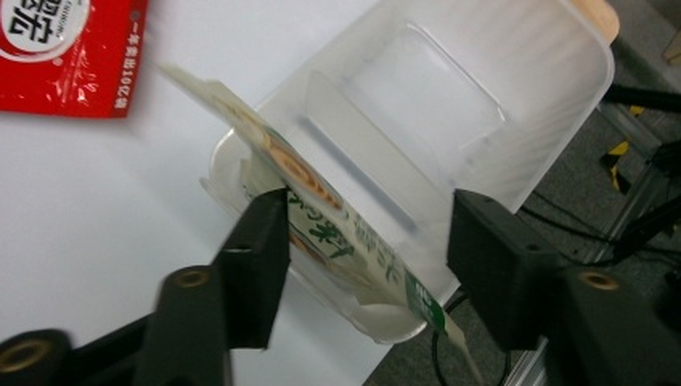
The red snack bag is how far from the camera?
Roughly 9.3 in from the viewpoint.
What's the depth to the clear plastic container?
Estimated at 11.3 in.
